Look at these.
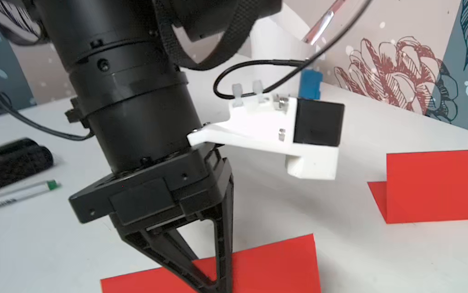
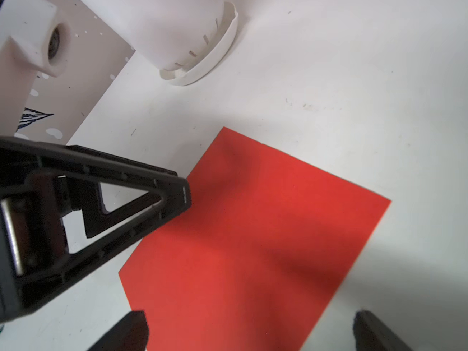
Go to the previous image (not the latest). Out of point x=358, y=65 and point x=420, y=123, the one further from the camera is point x=358, y=65.
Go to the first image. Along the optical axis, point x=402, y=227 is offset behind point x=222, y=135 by 13 cm.
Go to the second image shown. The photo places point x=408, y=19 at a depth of 16 cm.
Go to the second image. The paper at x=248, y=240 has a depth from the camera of 15 cm.
